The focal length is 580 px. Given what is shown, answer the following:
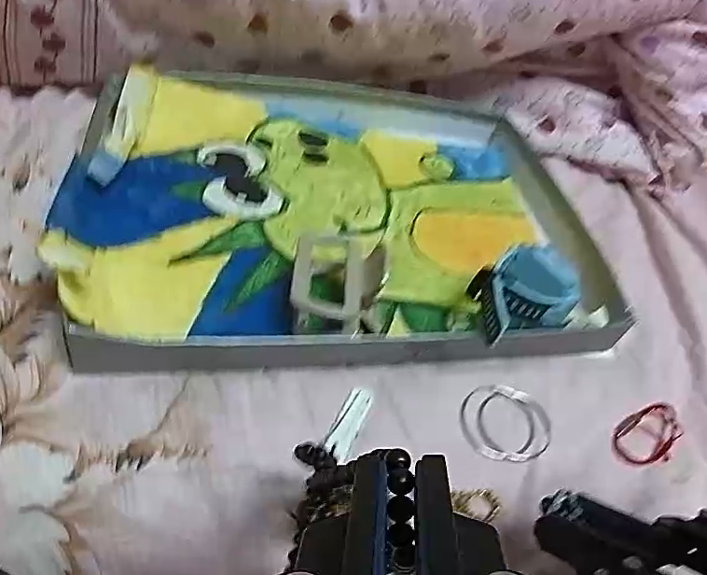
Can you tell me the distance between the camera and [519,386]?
329 millimetres

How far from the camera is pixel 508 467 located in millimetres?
288

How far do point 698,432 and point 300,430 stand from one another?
0.267m

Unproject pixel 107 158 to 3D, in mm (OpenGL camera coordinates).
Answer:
(-165, 88, -353)

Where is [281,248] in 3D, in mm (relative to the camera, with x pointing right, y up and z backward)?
(-45, 24, -356)

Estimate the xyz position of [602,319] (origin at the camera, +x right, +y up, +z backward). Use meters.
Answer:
(0.159, -0.019, -0.343)

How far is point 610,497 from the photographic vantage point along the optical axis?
0.933 ft

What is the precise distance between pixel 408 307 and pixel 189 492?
176mm

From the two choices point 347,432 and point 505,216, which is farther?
point 505,216

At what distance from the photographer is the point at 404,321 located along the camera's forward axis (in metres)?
0.341

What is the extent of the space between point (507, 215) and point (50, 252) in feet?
1.121

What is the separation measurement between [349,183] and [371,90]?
0.100 metres

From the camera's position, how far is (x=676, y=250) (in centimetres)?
46.8

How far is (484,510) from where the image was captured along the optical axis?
0.876 feet

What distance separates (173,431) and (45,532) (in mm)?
79

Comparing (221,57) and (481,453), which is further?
(221,57)

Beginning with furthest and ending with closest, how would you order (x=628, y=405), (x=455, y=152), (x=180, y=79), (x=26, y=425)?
(x=455, y=152), (x=180, y=79), (x=628, y=405), (x=26, y=425)

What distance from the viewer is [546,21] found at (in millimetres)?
428

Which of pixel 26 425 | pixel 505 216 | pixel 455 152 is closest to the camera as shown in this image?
pixel 26 425

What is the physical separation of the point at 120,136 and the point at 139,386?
20.4 cm

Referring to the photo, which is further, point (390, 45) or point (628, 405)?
point (390, 45)

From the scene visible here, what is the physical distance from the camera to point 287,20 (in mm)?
399

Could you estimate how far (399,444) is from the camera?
28.3 cm
